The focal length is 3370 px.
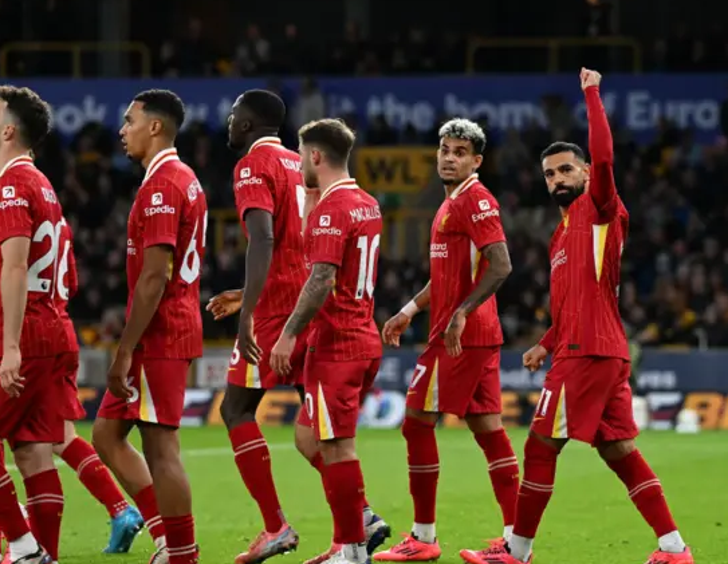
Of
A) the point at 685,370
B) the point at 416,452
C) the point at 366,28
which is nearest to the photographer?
the point at 416,452

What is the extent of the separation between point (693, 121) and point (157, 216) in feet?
129

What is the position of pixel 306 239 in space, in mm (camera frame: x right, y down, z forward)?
(-296, -220, 17301)

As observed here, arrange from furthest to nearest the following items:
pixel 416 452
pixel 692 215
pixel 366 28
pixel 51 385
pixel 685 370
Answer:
pixel 366 28 > pixel 692 215 > pixel 685 370 > pixel 416 452 > pixel 51 385

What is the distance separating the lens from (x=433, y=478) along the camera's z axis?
19476 millimetres

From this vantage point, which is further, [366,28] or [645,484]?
[366,28]

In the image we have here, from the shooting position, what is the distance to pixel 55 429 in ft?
51.9

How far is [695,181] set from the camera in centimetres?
5479

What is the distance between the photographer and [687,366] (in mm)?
45031

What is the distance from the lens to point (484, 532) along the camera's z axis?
71.5 ft

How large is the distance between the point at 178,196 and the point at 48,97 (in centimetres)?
4066

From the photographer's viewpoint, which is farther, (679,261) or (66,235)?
(679,261)

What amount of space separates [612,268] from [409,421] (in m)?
2.35

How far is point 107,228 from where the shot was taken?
5688cm

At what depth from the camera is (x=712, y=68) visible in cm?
5605

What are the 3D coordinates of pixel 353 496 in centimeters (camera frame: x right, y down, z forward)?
(-5, 110, 1726)

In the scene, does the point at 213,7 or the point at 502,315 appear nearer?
the point at 502,315

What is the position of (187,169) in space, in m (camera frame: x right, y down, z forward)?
(-0.84, -0.54, 16.04)

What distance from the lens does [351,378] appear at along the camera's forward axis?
1742 cm

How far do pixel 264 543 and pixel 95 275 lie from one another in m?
36.9

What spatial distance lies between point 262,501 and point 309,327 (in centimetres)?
106

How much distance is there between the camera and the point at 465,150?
19564 mm

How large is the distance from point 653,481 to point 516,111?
37.1 meters
